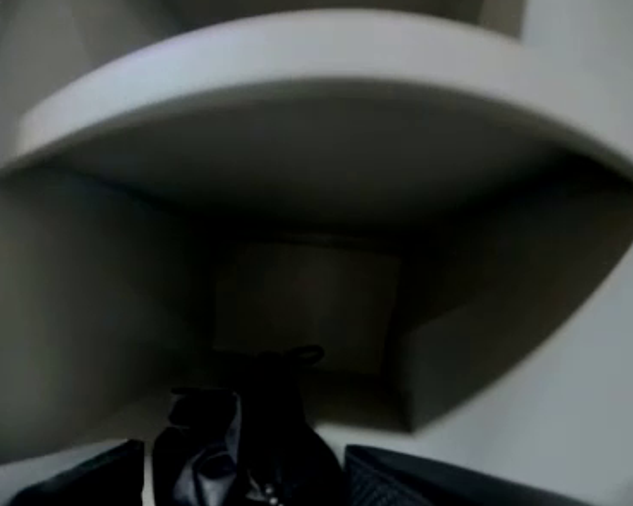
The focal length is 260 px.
Estimate how far the spot at pixel x=18, y=280 lies from the spot at pixel x=242, y=251 in the physical scene. (in m) -> 0.35 m
Give an estimate of the distance between the spot at pixel x=60, y=275 and the spot at pixel x=50, y=179. (in m) -> 0.06 m
Of the spot at pixel x=50, y=179 and the spot at pixel x=417, y=429, which has the smaller depth? -> the spot at pixel x=50, y=179
Give me the range from the camera to the spot at pixel x=134, y=359. (in m) -> 0.18 m
is the spot at pixel x=60, y=275 further away than 0.2 m from cam
(yes/no) -> no
Depth estimate for the spot at pixel x=242, y=251, please. (in m) -> 0.42 m
distance the spot at pixel x=417, y=429 and the spot at pixel x=253, y=127
(in m) -> 0.29 m
How much distance separates the camera from the spot at pixel x=18, y=280 (m)? -> 0.07 m
